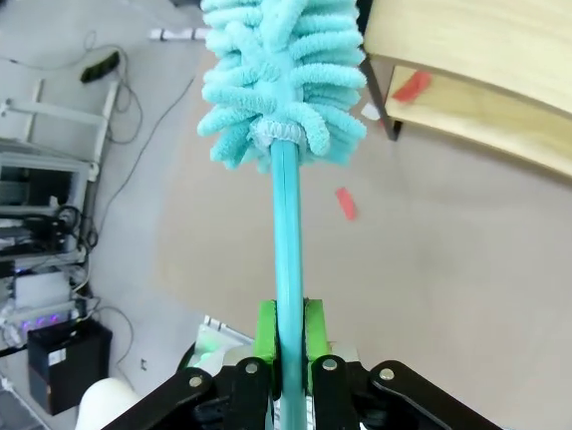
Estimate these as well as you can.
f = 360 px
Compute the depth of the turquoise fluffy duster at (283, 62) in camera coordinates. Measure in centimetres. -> 12.5cm.
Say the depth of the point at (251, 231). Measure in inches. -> 24.8in.
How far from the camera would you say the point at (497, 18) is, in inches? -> 7.3in.
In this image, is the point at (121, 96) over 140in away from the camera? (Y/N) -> N.
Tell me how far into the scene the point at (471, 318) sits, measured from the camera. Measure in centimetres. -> 50.0cm.
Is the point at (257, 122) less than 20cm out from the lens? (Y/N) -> Y.
